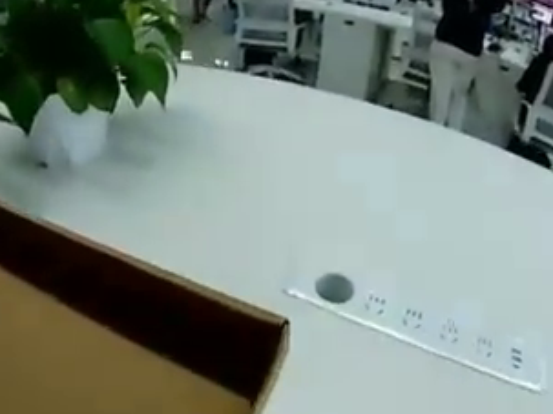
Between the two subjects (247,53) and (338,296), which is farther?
(247,53)

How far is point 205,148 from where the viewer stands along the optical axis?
2.077 ft

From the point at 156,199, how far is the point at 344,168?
0.298 metres

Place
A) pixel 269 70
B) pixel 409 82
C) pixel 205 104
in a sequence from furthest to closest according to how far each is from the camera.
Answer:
pixel 269 70 > pixel 409 82 > pixel 205 104

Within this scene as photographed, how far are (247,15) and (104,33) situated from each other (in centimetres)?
287.2

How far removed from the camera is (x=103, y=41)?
0.439 metres

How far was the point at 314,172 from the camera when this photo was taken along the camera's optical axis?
597 mm

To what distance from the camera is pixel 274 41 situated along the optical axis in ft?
9.780

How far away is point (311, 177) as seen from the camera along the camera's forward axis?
584 millimetres

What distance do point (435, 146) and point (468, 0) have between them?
1.993 m

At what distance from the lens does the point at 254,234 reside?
462 millimetres

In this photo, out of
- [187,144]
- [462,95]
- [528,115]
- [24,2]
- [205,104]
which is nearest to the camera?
[24,2]

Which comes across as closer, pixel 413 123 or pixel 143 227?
pixel 143 227

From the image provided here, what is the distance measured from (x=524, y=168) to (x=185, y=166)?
70.9cm

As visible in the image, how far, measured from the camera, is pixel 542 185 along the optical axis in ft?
2.245

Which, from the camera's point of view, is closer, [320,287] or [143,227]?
[320,287]

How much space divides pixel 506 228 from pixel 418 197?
0.154m

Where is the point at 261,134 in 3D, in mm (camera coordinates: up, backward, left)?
(133, -694, 25)

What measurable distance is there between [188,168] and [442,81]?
239.3cm

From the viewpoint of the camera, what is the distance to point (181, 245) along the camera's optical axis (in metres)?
0.436

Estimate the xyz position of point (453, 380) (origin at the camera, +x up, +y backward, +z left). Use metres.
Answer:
(-0.160, -0.316, -0.174)

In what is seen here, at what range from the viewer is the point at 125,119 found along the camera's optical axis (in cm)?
71.8

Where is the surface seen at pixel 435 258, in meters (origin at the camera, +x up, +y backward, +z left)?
(-0.061, -0.459, -0.202)
